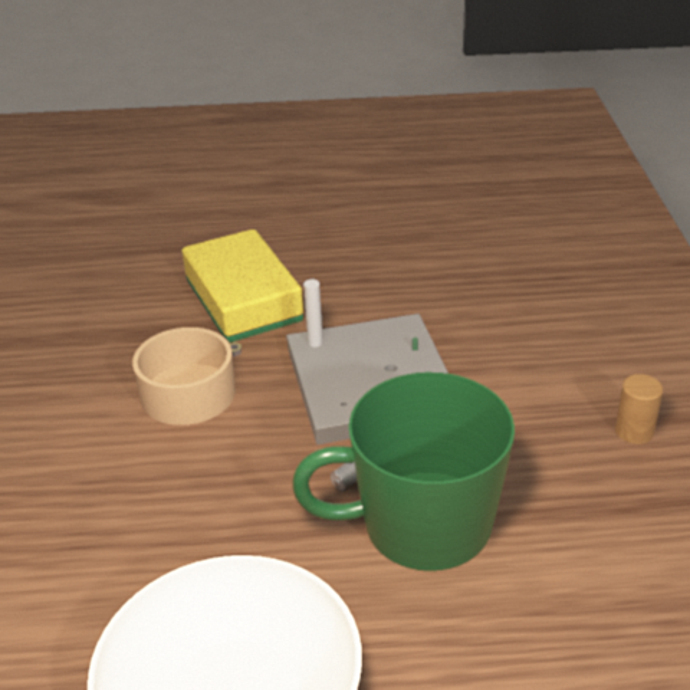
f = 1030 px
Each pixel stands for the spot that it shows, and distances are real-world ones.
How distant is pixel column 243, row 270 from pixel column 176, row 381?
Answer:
approximately 11 cm
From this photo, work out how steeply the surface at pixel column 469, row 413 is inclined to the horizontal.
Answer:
approximately 84 deg
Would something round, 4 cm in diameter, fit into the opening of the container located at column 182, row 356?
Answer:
yes
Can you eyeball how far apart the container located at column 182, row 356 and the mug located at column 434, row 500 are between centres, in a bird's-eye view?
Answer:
approximately 21 cm
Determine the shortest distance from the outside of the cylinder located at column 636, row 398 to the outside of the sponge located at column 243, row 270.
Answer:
approximately 25 cm
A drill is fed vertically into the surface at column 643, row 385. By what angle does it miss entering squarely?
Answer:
approximately 0 deg
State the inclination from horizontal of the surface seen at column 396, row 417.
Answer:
approximately 84 deg
